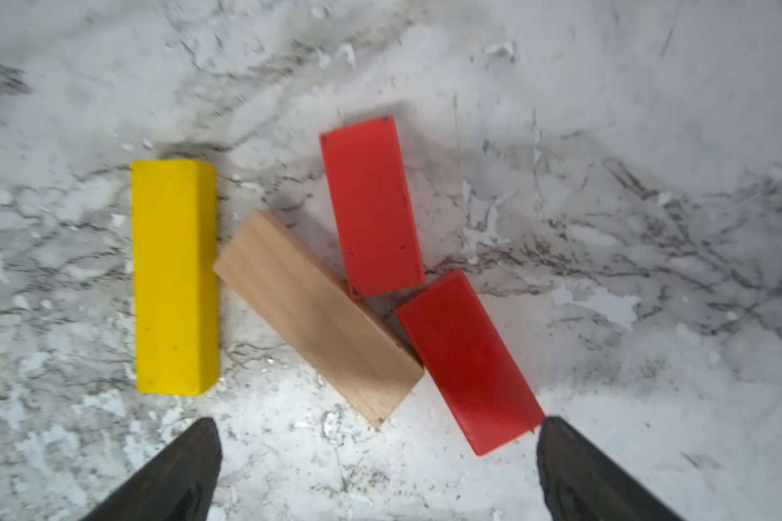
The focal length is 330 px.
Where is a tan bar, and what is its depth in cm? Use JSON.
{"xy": [318, 317], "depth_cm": 12.9}
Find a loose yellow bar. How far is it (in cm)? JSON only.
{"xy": [175, 276], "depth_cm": 13.4}
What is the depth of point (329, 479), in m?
0.146
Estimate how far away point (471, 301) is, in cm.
12.1
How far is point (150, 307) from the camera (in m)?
0.136
